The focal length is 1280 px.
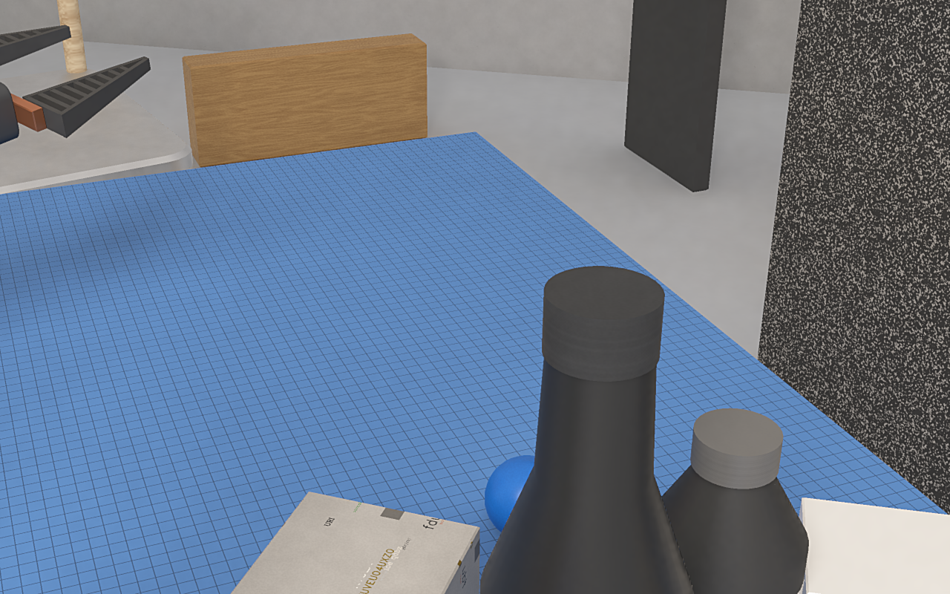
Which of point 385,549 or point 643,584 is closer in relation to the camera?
point 643,584

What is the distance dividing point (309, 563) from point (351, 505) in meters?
0.039

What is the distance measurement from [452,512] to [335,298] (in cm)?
24.3

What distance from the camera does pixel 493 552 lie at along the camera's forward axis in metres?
0.359

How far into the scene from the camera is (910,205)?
1.111 m

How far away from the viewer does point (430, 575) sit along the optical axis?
0.472 metres

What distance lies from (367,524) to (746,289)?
1825 millimetres

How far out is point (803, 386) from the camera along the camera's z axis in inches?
51.41

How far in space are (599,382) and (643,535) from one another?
0.048 meters

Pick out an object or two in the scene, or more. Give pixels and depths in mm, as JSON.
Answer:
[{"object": "bottle", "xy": [737, 509], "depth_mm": 429}]

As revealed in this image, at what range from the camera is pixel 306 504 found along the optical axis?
511 mm

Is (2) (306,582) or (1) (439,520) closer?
(2) (306,582)

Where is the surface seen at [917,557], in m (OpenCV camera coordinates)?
(0.167, 0.098, 0.483)

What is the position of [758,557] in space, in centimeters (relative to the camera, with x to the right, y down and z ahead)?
(9.5, 8.7, 42.8)

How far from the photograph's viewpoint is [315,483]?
25.26 inches

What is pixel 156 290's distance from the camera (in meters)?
0.833

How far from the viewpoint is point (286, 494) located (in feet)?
2.077

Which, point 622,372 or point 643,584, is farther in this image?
point 643,584
